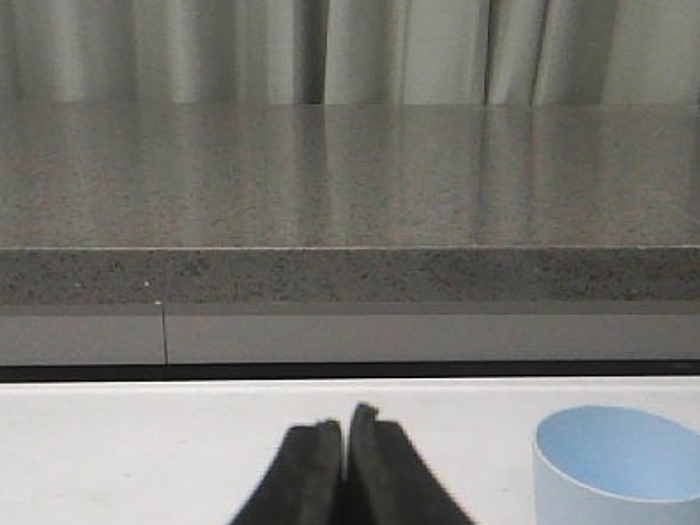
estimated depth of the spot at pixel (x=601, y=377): 61.9cm
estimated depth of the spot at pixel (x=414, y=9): 99.4cm
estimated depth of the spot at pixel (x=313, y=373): 60.9cm
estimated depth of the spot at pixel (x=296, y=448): 11.2cm
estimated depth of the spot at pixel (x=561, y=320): 60.5cm
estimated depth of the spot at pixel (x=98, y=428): 53.1cm
